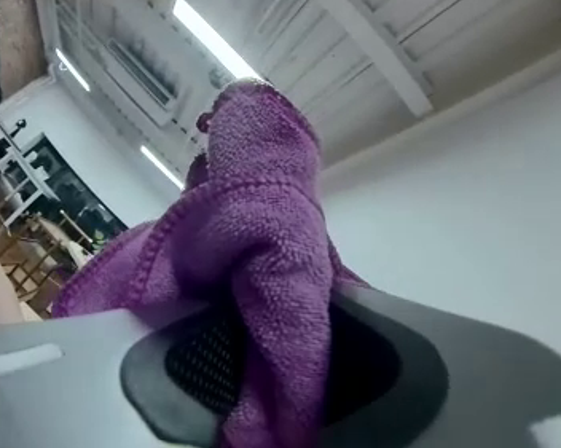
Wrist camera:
1. In terms of distance from the camera, does the spot at (432, 115) exceed the spot at (504, 174)? (Y/N)
Y
2. I want to know how far the spot at (415, 93) is from the camera.
Roughly 1.33 m
3. Of the spot at (319, 102) and the spot at (404, 64), which is a longer way from the camera?
The spot at (319, 102)
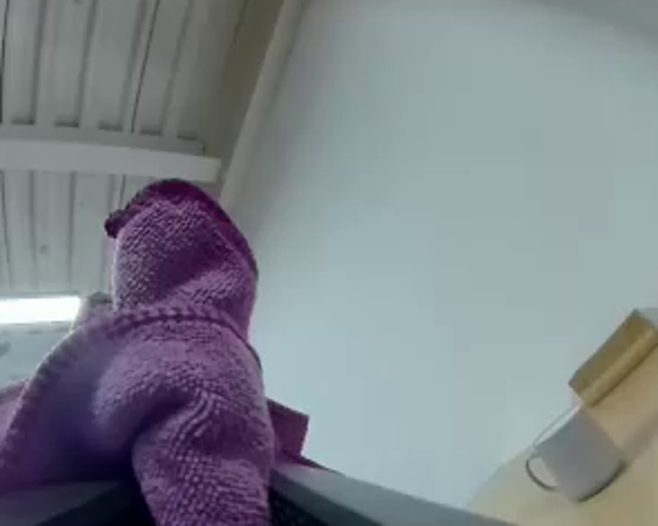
4. In terms of distance from the camera, does the spot at (473, 317) exceed the spot at (266, 328)? (Y/N)
N
5. I want to know how far the spot at (43, 139) is from the camera.
Roughly 1.19 m
6. Of the spot at (386, 190) and the spot at (175, 67), which is a longer way from the camera?
The spot at (175, 67)
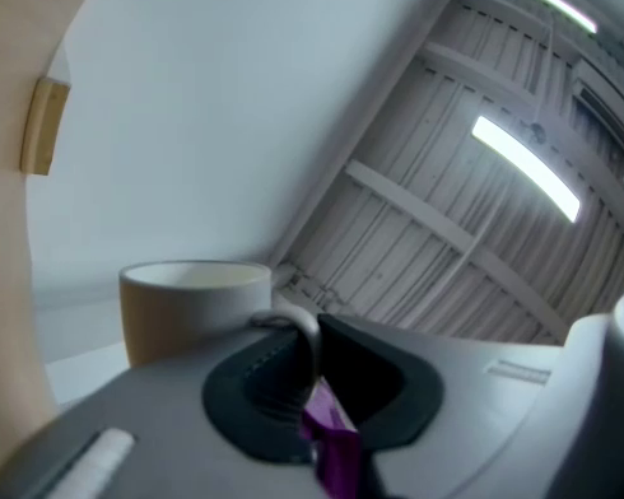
7. In terms of distance from the camera, does the spot at (414, 87) exceed the spot at (170, 92)? (Y/N)
Y
8. I want to know how far the spot at (316, 111) is from the camera.
Roughly 1.04 m
9. Of the spot at (321, 281) and the spot at (288, 148), which is a longer way from the camera?
The spot at (321, 281)
